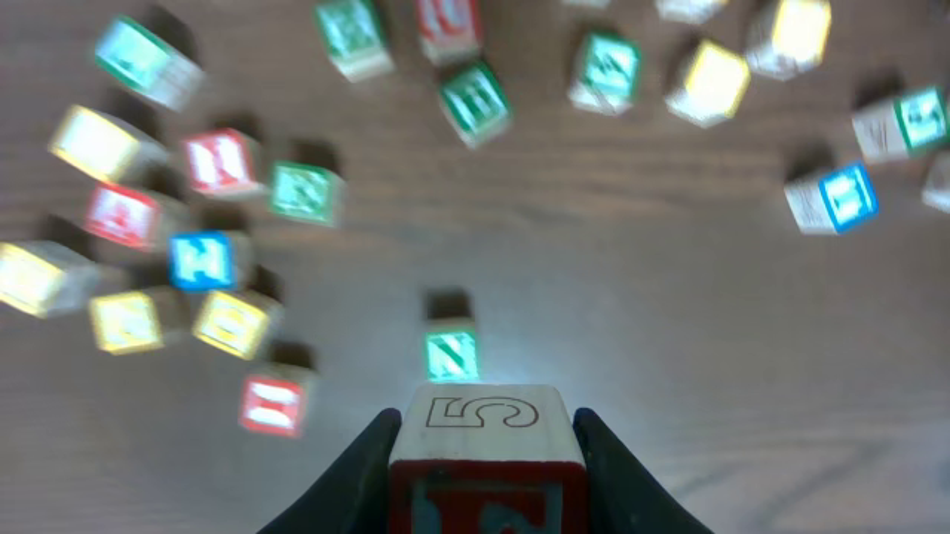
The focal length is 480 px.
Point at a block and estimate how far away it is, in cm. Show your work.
Location: (833, 199)
Endpoints: (823, 172), (843, 231)
Size in pixels = sqrt((843 - 823)**2 + (231 - 172)**2) = 62 px
True size ~ 3.7 cm
Distance from the camera = focal length * true size / size in pixels = 480 * 3.7 / 62 = 28.6 cm
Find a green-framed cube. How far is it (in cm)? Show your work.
Location: (472, 98)
Endpoints: (450, 120), (503, 89)
Size in pixels = sqrt((503 - 450)**2 + (120 - 89)**2) = 61 px
True size ~ 3.4 cm
Distance from the camera = focal length * true size / size in pixels = 480 * 3.4 / 61 = 26.8 cm
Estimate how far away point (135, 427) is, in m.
0.300
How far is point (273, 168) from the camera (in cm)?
29.2
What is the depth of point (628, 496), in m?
0.062
